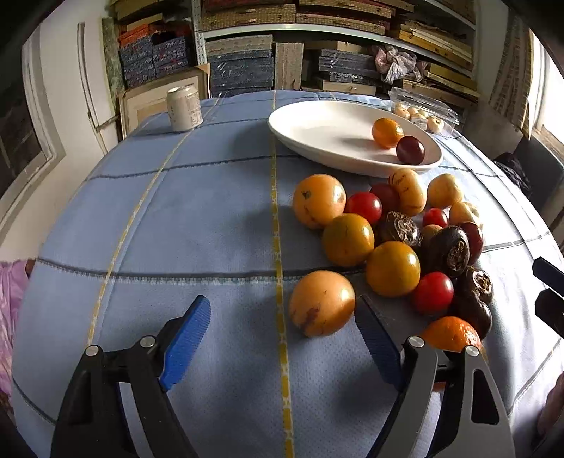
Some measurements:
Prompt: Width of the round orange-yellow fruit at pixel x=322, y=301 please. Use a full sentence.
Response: The span of the round orange-yellow fruit at pixel x=322, y=301 from edge to edge is 3.8 cm.

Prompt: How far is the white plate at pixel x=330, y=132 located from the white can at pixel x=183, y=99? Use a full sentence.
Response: distance from the white plate at pixel x=330, y=132 to the white can at pixel x=183, y=99 is roughly 26.8 cm

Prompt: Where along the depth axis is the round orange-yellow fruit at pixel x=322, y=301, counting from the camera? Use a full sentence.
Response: The round orange-yellow fruit at pixel x=322, y=301 lies at roughly 10.7 cm from the camera.

